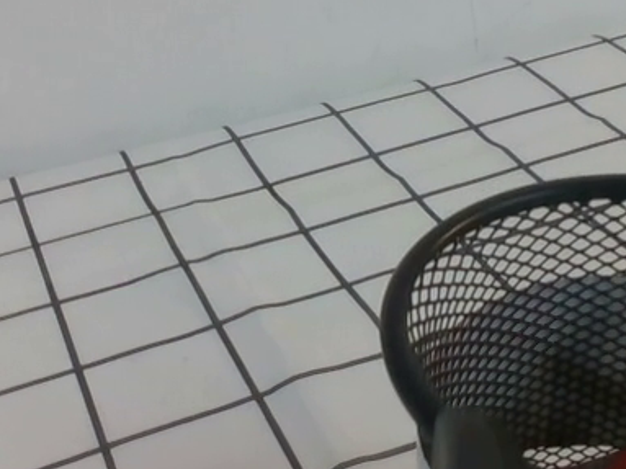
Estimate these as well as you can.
How far is pixel (590, 286) from me, looking through this camera? (Unit: metres) Return JSON.
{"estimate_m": 0.212}
How much is the distance from the pen holder at (592, 294) to pixel (590, 286)? (Unit: metres) Return JSON.
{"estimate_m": 0.002}
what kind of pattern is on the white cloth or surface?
it has a grid of thin dark lines making squares.
Quick one: depth of the pen holder at (592, 294)? (Unit: metres) Return JSON.
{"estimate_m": 0.213}
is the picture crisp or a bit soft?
a bit soft and blurry
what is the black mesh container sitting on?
it's on the white surface with the dark grid lines.
